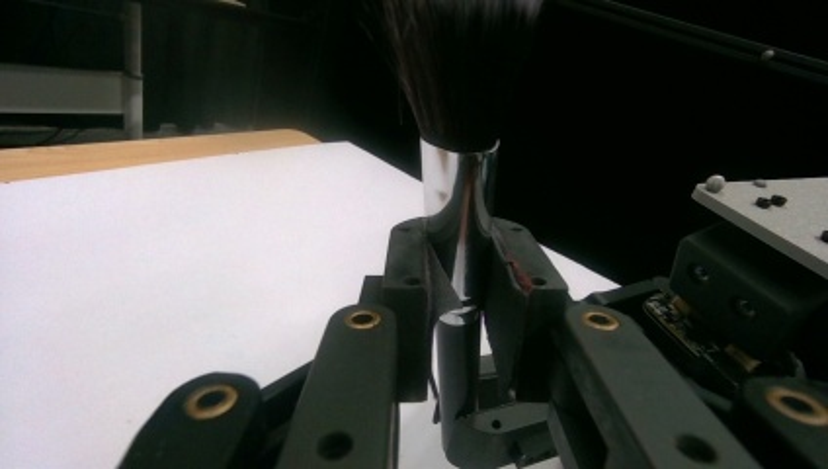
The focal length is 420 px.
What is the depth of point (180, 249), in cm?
30.8
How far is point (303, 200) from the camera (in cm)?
43.2
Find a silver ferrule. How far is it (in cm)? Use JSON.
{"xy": [457, 172], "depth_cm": 8.3}
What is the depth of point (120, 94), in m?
1.478
